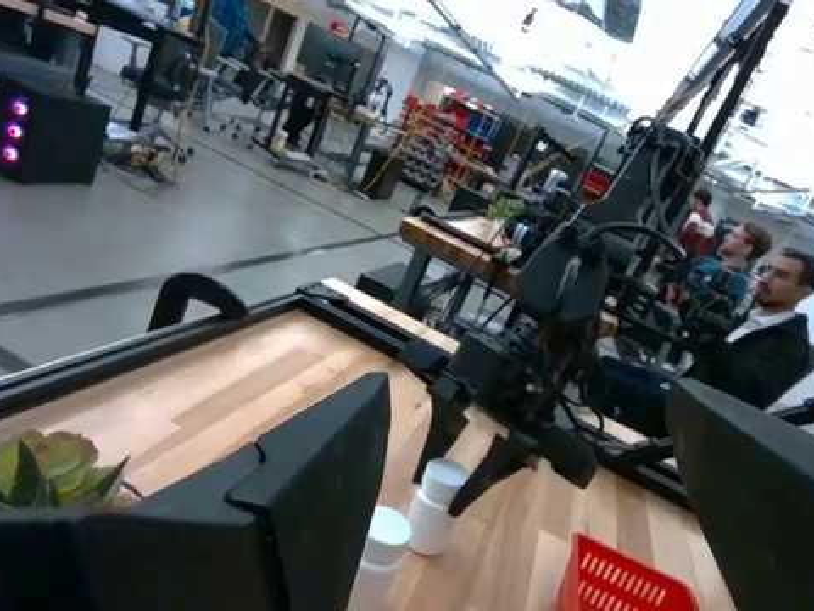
Operator: Looking across the image horizontally, which side of the gripper fingers is the white cap at (390,528) on?
Robot: left
Operator: To back off from the red basket at (609,582), should the gripper slide right or left?
Robot: left
